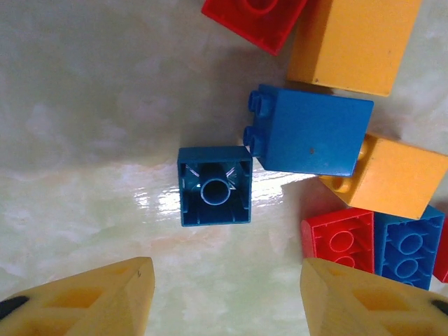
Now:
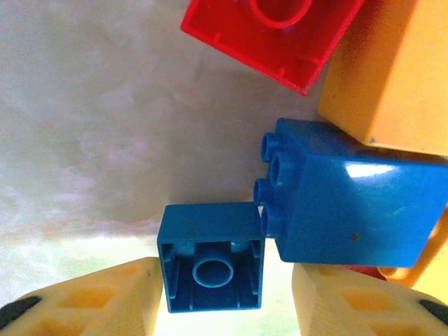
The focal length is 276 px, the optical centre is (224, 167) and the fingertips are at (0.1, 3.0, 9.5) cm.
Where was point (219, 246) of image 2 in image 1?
[220, 172]
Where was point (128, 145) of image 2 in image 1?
[153, 102]
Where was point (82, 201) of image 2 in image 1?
[114, 147]
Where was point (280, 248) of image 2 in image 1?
[263, 164]
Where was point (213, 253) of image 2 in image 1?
[215, 175]
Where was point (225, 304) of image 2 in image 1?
[223, 219]
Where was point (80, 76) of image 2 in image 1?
[122, 50]
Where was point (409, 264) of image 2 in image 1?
[348, 172]
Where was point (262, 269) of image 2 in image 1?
[250, 185]
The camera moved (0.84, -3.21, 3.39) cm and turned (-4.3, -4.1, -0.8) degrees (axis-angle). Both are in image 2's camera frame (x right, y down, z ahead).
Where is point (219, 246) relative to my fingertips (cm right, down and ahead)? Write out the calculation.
Match in image 1: (220, 172)
Lens distortion: small
Without the rotation = (220, 172) rotated by (4.3, 4.1, 0.8) degrees = (240, 151)
Disparity in y = 151 - 246 = -95 px
Pixels from centre = 151 - 167 = -16 px
Depth = (focal length * move down - pixels from centre * move ahead) / disparity = (276 * (-3.21) - (-16) * 3.39) / (-95) = (-885.96 - (-54.24)) / (-95) = -831.72 / (-95) = 8.8 cm
Right of the camera = (x - centre x) * depth / focal length = (219 - 224) * 8.8 / 276 = -0.2 cm
Down from the camera = (y - centre y) * depth / focal length = (246 - 167) * 8.8 / 276 = 2.5 cm
Offset = (right, down, depth) - fingertips = (-0.2, 2.5, 8.8) - (0.1, 3.0, 9.5) = (-0.3, -0.5, -0.7) cm
If I closed now, would that point be between the fingertips? yes
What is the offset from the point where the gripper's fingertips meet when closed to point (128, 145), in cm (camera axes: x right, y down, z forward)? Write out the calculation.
Match in image 1: (153, 102)
Lens distortion: small
Without the rotation = (153, 102) rotated by (4.3, 4.1, 0.8) degrees = (174, 80)
Disparity in y = 80 - 145 = -65 px
Pixels from centre = 80 - 167 = -87 px
Depth = (focal length * move down - pixels from centre * move ahead) / disparity = (276 * (-3.21) - (-87) * 3.39) / (-65) = (-885.96 - (-294.93)) / (-65) = -591.03 / (-65) = 9.1 cm
Right of the camera = (x - centre x) * depth / focal length = (128 - 224) * 9.1 / 276 = -3.2 cm
Down from the camera = (y - centre y) * depth / focal length = (145 - 167) * 9.1 / 276 = -0.7 cm
Offset = (right, down, depth) - fingertips = (-3.2, -0.7, 9.1) - (0.1, 3.0, 9.5) = (-3.3, -3.7, -0.4) cm
If I closed now, would that point be between the fingertips? no
